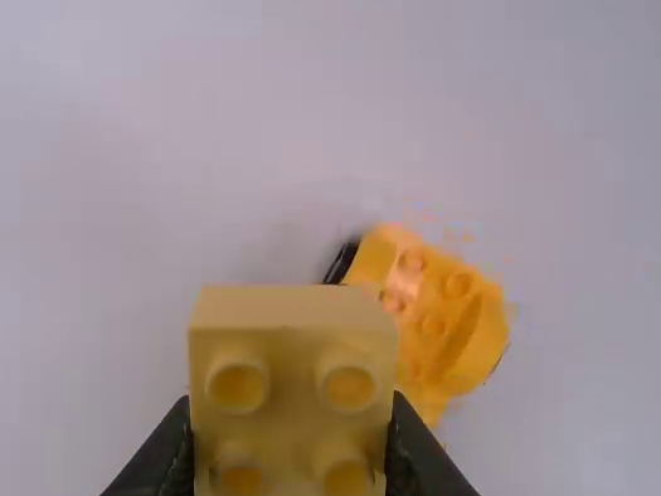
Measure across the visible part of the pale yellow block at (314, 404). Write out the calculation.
Actual size ~ 3.4 cm
Endpoints: (192, 406), (391, 403)
Size in the image = sqrt((391 - 192)**2 + (406 - 403)**2) = 199 px
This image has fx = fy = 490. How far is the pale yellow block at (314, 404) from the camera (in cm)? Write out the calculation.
Depth = focal length * actual size / size in the image = 490 * 3.4 / 199 = 8.4 cm
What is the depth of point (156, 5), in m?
0.185
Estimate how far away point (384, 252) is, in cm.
15.5
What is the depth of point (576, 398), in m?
0.185
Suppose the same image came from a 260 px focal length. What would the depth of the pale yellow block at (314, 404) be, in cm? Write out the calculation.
Depth = focal length * actual size / size in the image = 260 * 3.4 / 199 = 4.4 cm
